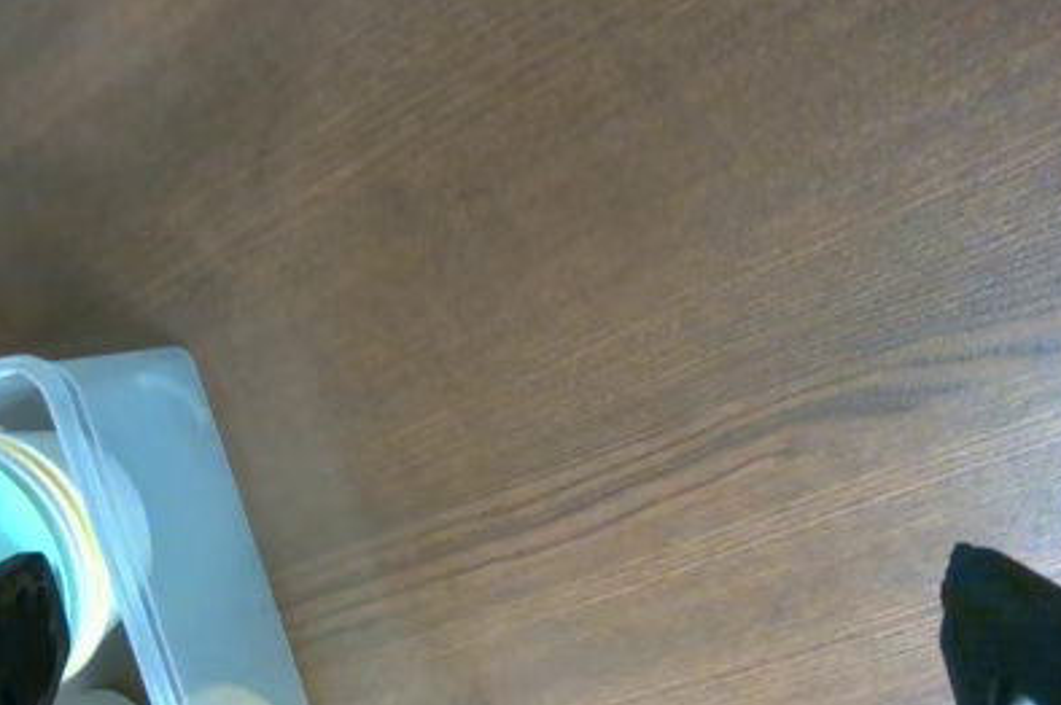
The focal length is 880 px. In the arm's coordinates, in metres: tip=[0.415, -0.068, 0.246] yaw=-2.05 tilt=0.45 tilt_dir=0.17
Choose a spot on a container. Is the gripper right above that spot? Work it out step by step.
Container: pixel (122, 404)
Where the gripper would land: (672, 328)
Offset right in the image ≈ -0.204 m
Offset up in the image ≈ -0.030 m
Image right, in the arm's axes = (cos(yaw), sin(yaw)) = (cos(-2.05), sin(-2.05)) = (-0.461, -0.887)
Image up, in the arm's axes = (-sin(yaw), cos(yaw)) = (0.887, -0.461)
Move = offset right * image right + offset up * image up = -0.204 * (-0.461, -0.887) + (-0.030) * (0.887, -0.461) = (0.067, 0.195) m
Target = tip + move = (0.415, -0.068) + (0.067, 0.195) = (0.482, 0.127) m
Length of the move = sqrt(0.067^2 + 0.195^2) = 0.206 m
Lined up (within 0.02 m)? 0.206 >= 0.02, so no
